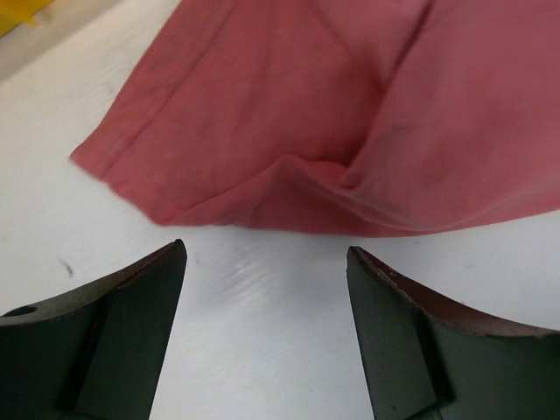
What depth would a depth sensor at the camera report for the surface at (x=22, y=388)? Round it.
0.06 m or so.

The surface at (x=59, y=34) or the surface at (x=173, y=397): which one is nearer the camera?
The surface at (x=59, y=34) sits closer.

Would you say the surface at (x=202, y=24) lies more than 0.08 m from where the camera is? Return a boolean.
true

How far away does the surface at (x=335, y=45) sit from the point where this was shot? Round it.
I'd estimate 0.17 m.

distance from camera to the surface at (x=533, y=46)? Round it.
I'd say 0.17 m.

